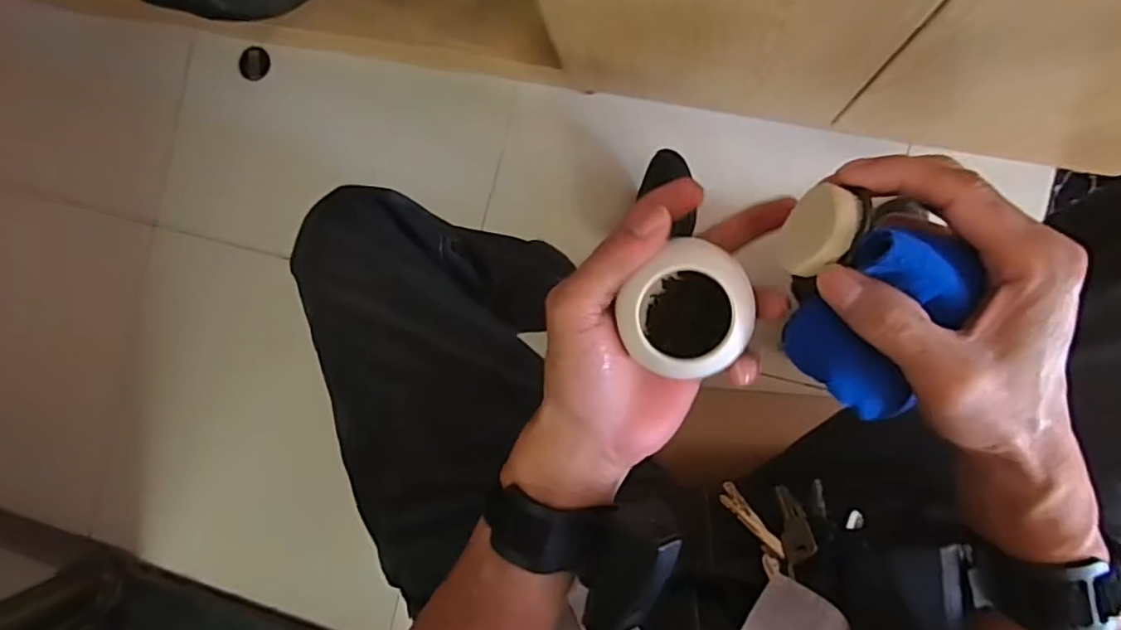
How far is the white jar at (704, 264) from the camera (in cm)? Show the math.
Edges: (684, 237), (684, 380)
True size: about 6.7 cm
Apparent size = 380 - 237 = 143 px
Focal length: about 610 px
Depth = focal length * true size / apparent size = 610 * 6.7 / 143 = 28.6 cm
